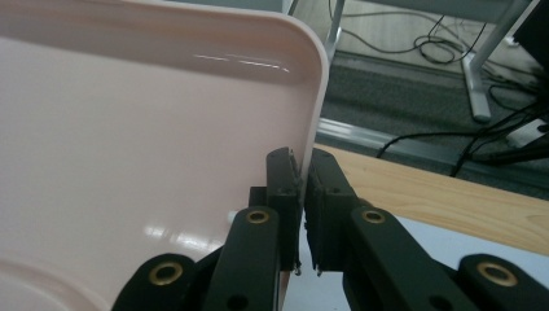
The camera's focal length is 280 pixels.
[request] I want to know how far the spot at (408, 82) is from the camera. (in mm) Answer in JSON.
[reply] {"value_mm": 1398}
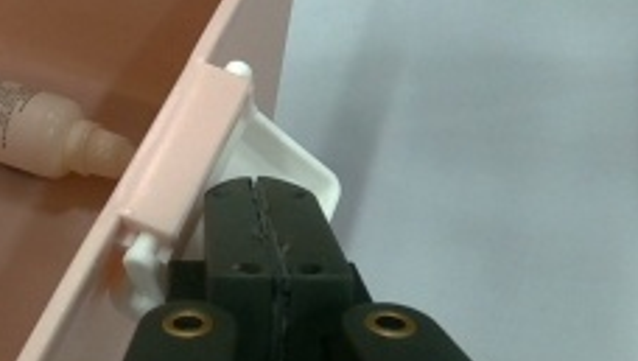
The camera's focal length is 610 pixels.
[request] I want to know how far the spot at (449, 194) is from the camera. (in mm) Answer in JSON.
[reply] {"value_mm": 253}
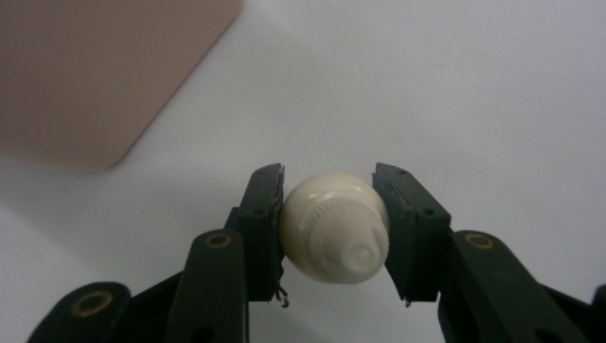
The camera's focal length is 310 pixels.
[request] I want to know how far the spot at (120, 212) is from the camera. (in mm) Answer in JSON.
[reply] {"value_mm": 179}
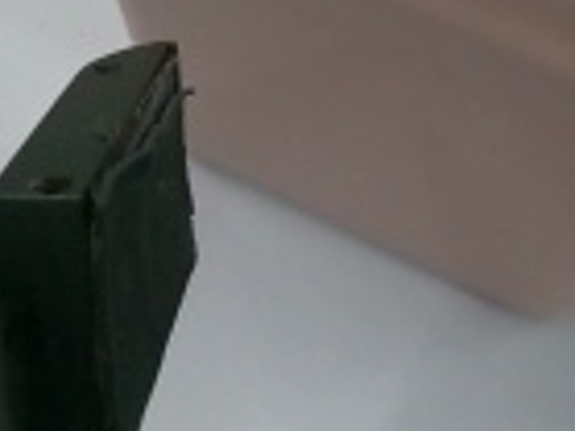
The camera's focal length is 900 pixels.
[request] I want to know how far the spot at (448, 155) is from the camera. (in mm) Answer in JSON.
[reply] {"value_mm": 199}
